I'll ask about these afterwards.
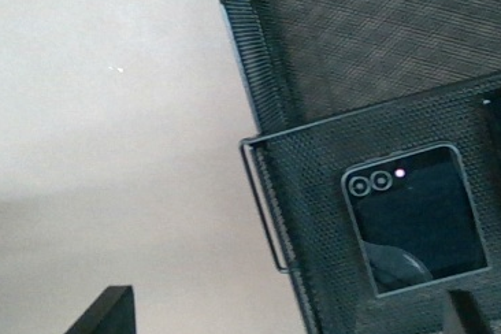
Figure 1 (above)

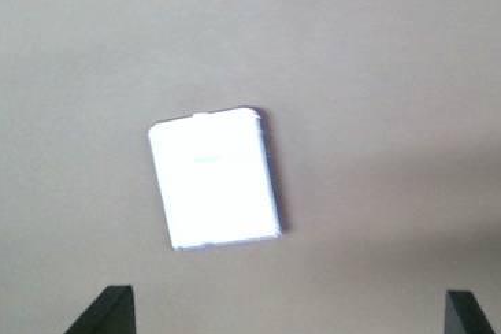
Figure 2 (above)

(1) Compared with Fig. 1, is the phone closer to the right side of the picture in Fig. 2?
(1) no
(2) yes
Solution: 1
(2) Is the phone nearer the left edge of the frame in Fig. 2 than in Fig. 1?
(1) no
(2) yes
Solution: 2
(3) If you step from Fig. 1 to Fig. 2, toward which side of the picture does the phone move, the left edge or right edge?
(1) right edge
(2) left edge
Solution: 2
